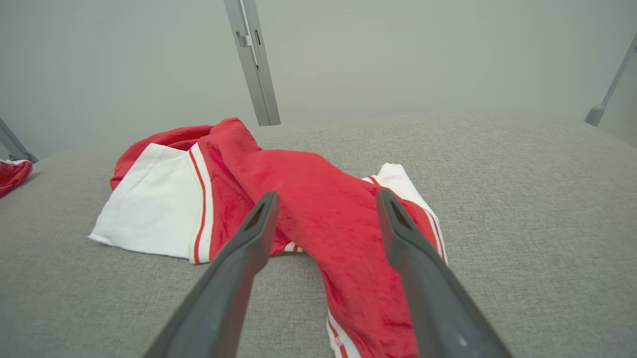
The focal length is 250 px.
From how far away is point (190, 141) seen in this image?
1.010 ft

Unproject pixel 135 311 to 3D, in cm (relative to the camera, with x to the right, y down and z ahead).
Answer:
(-14.1, 10.4, 18.3)

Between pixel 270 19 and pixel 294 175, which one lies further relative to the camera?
pixel 270 19

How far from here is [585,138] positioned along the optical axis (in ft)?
1.04

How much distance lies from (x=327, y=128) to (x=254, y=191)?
9.24 inches

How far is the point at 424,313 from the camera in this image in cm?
6.3

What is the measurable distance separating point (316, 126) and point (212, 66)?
46.4cm

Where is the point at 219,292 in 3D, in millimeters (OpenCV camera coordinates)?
(-26, 30, 62)

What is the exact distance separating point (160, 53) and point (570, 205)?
2.966 ft

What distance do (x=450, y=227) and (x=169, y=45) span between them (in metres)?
0.81

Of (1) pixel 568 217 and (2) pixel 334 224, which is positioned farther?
(1) pixel 568 217

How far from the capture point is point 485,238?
0.659ft

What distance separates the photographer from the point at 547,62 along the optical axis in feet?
2.04

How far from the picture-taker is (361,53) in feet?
2.11

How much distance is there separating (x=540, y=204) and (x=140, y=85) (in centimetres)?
96.3

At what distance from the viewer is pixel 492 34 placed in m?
0.59

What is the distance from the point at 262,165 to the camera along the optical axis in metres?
0.23

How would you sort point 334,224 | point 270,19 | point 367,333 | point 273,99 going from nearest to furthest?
point 367,333
point 334,224
point 270,19
point 273,99

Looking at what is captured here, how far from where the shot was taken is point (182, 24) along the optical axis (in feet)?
2.07

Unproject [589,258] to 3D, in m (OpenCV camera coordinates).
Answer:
(0.209, 0.064, 0.178)

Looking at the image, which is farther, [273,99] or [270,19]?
[273,99]

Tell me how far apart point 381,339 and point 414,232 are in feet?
0.32

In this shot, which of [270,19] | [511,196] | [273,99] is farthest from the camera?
[273,99]
